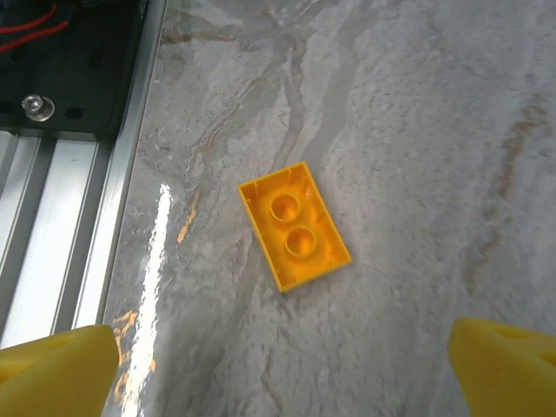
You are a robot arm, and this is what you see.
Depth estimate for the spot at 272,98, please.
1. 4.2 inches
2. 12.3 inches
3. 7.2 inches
3. 7.2 inches
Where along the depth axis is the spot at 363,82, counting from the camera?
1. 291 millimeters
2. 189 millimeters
2. 189 millimeters
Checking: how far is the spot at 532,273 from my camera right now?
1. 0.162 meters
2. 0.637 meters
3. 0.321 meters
1. 0.162 meters
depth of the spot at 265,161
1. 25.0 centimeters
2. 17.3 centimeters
2. 17.3 centimeters
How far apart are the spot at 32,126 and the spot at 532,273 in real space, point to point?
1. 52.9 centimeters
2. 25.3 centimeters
2. 25.3 centimeters
